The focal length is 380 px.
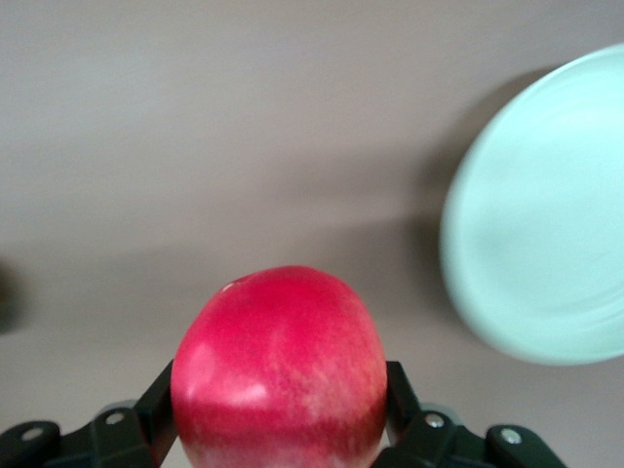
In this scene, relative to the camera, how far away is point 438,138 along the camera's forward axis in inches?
10.66

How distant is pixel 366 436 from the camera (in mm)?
117

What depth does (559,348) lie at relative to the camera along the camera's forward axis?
303 mm

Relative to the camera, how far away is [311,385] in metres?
0.113

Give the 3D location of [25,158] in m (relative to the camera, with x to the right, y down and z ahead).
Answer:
(-0.208, -0.056, 0.269)

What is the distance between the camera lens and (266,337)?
11.7 centimetres

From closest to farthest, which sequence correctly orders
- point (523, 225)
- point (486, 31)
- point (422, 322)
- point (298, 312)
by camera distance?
point (298, 312) < point (486, 31) < point (523, 225) < point (422, 322)

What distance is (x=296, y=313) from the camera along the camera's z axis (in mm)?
125

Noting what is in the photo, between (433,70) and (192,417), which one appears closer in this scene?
(192,417)

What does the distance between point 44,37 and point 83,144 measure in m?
0.071

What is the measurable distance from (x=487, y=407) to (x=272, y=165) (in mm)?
282

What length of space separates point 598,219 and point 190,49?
322 millimetres

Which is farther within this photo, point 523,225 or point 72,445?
point 523,225

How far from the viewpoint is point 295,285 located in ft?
0.449

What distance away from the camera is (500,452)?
9.4 centimetres

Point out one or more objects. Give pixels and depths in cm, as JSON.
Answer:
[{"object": "red pomegranate-like fruit", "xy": [280, 366], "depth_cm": 11.3}]

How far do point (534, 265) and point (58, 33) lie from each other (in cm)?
37.9

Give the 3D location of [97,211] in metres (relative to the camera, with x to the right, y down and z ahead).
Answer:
(-0.162, -0.018, 0.281)
